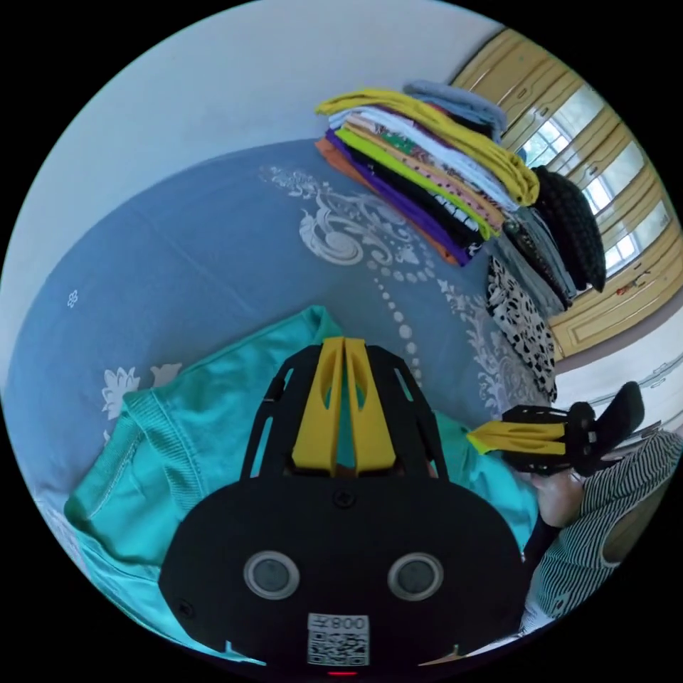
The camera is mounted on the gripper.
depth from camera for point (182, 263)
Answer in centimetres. ~33.8 centimeters.
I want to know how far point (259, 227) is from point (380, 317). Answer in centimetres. ~38.9 centimeters.
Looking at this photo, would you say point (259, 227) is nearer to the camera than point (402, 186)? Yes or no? Yes.
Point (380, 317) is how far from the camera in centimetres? ~48.3 centimeters.
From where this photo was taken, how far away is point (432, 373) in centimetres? ~49.1 centimeters.
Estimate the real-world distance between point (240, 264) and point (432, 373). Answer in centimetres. ~53.3 centimeters.
